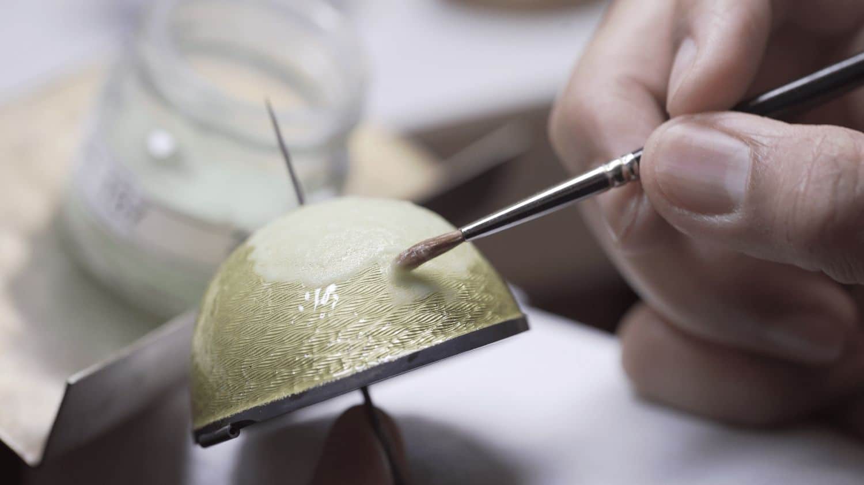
Based on this photo, what's the distance between the jar label at (147, 212) and the dome-shaped gold object at (333, 312)?
(1) 21.7 cm
(2) 7.0 cm
(3) 12.3 cm
(4) 38.1 cm
(2)
How far away from the viewer does the dome-shaped gold object at (333, 312) sit?
(1) 23.8 cm
(2) 34.4 cm
(3) 16.4 cm
(4) 50.0 cm
(3)
Need to know the nearer one: point (397, 346) or the jar label at (147, 212).
(1) the jar label at (147, 212)
(2) point (397, 346)
(2)
Depth order question: does the metal ferrule at (558, 196) come after point (27, 111) going away from the camera?
(1) No
(2) Yes
(1)
Which is further into the scene, point (806, 215) or point (634, 126)?
(1) point (634, 126)
(2) point (806, 215)
(1)
Work out how far point (806, 215) is from the metal ferrule at (558, 196).
(1) 0.8 cm
(2) 2.2 cm
(3) 3.5 cm
(4) 1.4 cm
(3)
